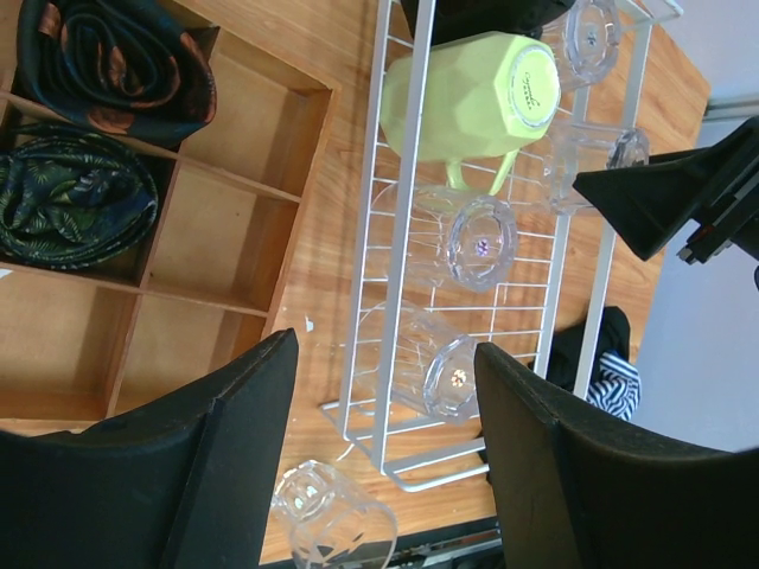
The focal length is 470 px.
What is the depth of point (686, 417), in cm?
76.3
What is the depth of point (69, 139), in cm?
24.2
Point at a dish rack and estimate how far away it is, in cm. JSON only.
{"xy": [512, 317], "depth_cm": 56.2}
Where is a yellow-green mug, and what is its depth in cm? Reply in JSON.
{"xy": [493, 94], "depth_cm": 27.1}
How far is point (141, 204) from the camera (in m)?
0.23
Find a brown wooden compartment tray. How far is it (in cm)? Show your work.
Position in the image: (99, 340)
Edges: (48, 430), (281, 60)
Size in the image = sqrt((281 - 48)^2 + (430 - 60)^2) = 437 px
Actual size ≈ 26.9 cm
Depth = focal length * actual size / size in the image = 470 * 26.9 / 437 = 28.9 cm
